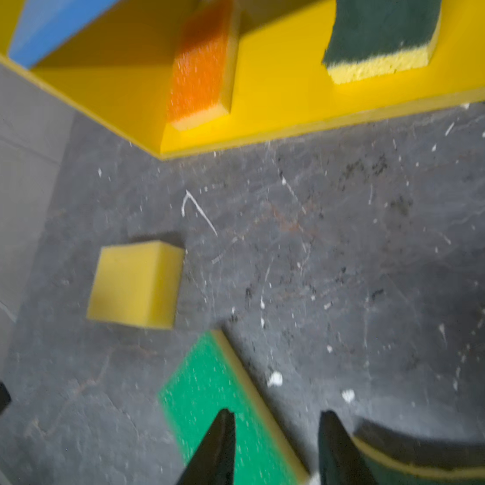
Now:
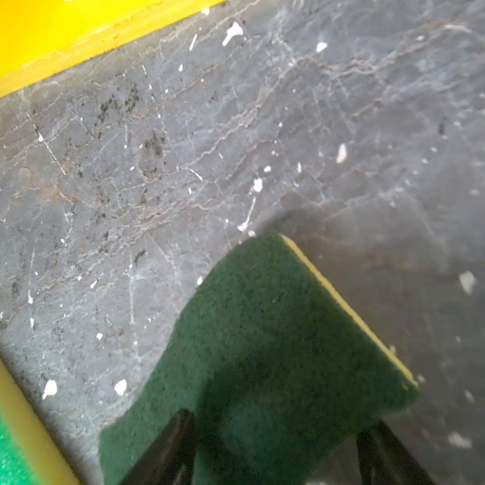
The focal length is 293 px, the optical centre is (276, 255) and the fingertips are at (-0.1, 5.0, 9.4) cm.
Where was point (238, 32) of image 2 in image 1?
out of view
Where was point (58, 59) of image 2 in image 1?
[314, 125]
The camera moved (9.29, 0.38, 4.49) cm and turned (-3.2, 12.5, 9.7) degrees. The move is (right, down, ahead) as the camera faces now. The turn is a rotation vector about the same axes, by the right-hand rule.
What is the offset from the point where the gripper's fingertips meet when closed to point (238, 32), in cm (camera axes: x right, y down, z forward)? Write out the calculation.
Match in image 1: out of view, so can't triangulate
Estimated depth ≈ 13.8 cm
Right of the camera ≈ -1.8 cm
Down from the camera ≈ -9.9 cm
Offset = (right, down, depth) − fingertips = (-1.8, -9.9, 13.8) − (-0.1, 5.0, 9.4) = (-1.7, -14.9, 4.4) cm
Between the fingers? no
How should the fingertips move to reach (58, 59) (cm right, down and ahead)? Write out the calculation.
Match in image 1: (314, 125)
Lens distortion: small
With the camera's turn undone = (314, 125) rotated by (3.2, -12.5, -9.7) degrees = (226, 105)
Shift in x = 226 − 58 = 168 px
Pixels from centre = 226 − 276 = -50 px
Depth = (focal length × move right − pixels from centre × move ahead) ÷ shift = (293 × 9.29 − (-50) × 4.49) ÷ 168 = (2721.97 − (-224.5)) ÷ 168 = 2946.47 ÷ 168 = 17.5 cm
Right of the camera ≈ -13.0 cm
Down from the camera ≈ -11.0 cm
Offset = (right, down, depth) − fingertips = (-13.0, -11.0, 17.5) − (-0.1, 5.0, 9.4) = (-12.9, -16.0, 8.1) cm
Between the fingers? no
